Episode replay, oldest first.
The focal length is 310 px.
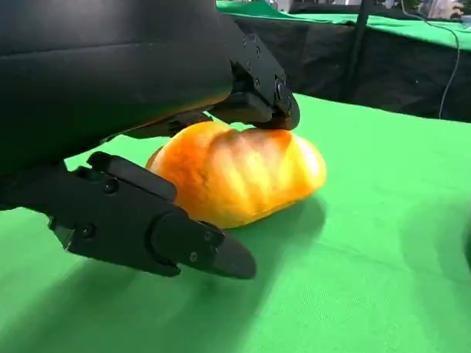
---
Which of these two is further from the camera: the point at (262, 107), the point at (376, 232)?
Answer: The point at (376, 232)
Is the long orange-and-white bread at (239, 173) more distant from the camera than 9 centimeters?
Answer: Yes
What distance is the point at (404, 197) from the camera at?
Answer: 21.8 centimeters
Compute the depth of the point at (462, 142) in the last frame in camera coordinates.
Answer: 33.2 centimeters
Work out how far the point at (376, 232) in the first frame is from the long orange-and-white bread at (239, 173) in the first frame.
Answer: 9.7 centimeters
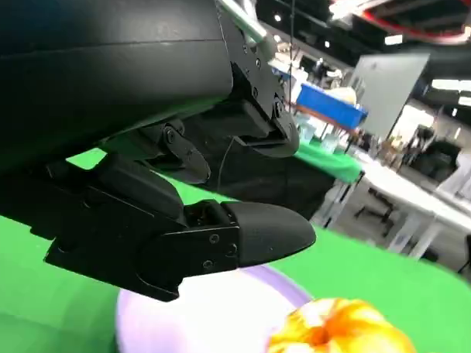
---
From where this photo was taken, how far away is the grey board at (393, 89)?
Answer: 127.4 centimeters
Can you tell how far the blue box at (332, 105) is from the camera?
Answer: 105.3 centimeters
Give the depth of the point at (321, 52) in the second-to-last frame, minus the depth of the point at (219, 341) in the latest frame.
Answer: 57.4 centimeters
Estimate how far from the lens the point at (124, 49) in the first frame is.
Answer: 6.5 centimeters
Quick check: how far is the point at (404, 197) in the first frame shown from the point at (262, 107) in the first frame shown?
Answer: 15.0 centimeters
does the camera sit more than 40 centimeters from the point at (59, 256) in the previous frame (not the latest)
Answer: No
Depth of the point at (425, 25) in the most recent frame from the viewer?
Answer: 488.8 centimeters
